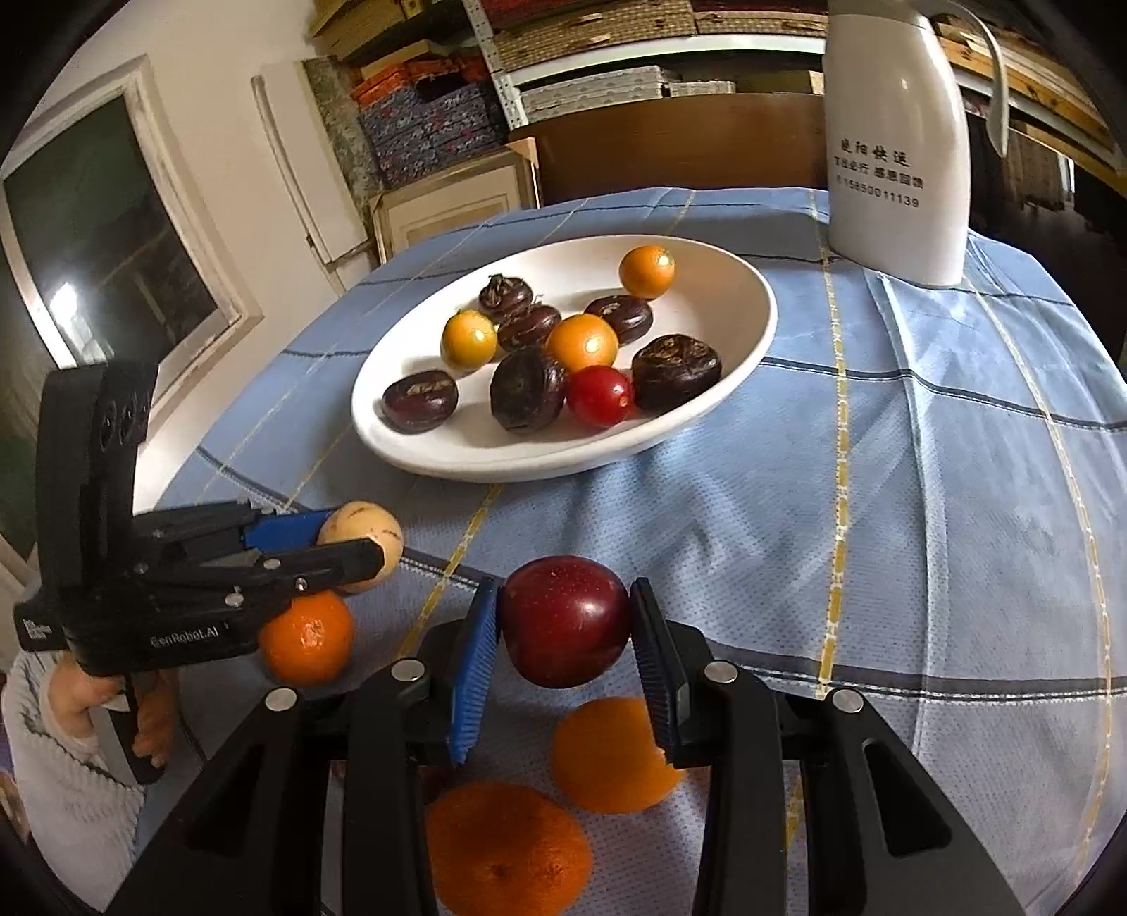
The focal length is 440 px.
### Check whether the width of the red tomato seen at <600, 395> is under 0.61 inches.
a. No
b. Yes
a. No

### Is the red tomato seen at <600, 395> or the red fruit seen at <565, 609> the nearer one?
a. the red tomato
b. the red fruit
b. the red fruit

